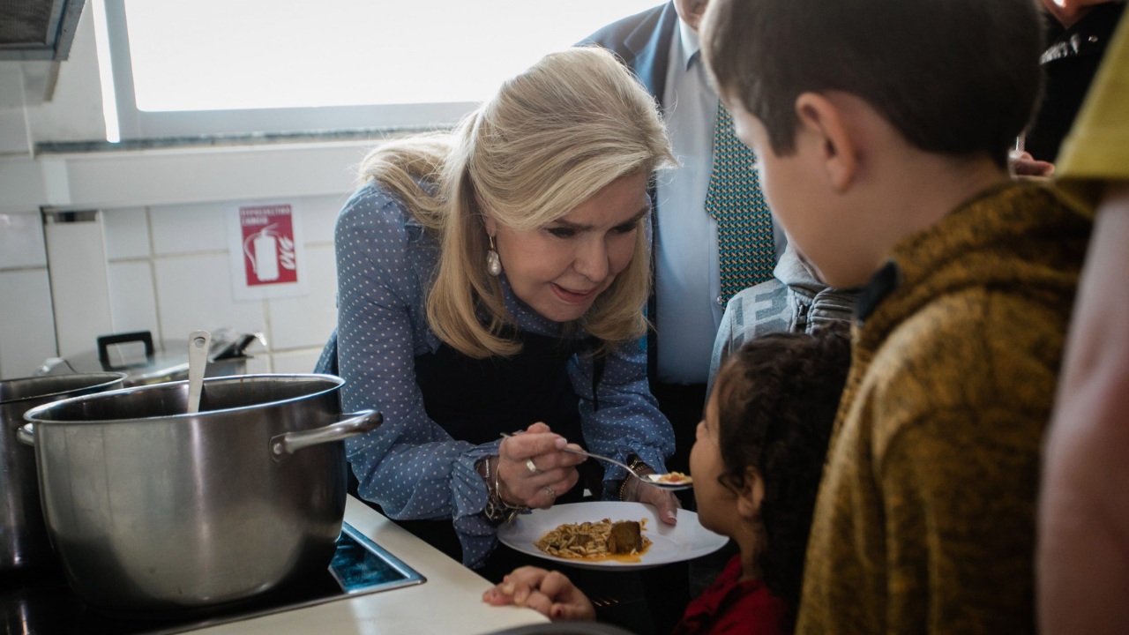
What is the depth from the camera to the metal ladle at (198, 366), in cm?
82.8
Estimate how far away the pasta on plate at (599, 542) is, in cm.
113.2
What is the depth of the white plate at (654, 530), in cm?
120.9
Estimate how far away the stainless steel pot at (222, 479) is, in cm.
70.0
